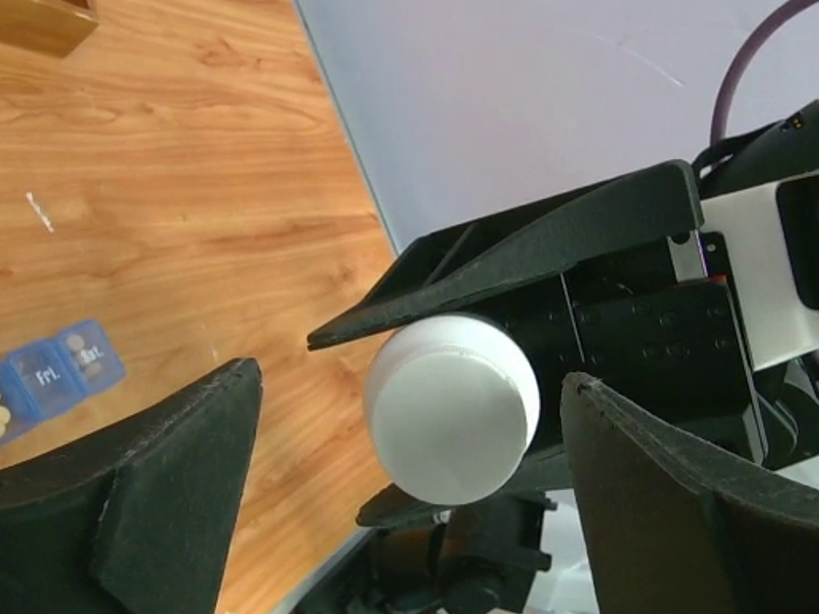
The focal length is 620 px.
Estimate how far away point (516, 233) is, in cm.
19.0
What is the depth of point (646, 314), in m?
0.203
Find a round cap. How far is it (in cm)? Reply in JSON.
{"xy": [450, 395], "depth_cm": 15.2}
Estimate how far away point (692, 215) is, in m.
0.180
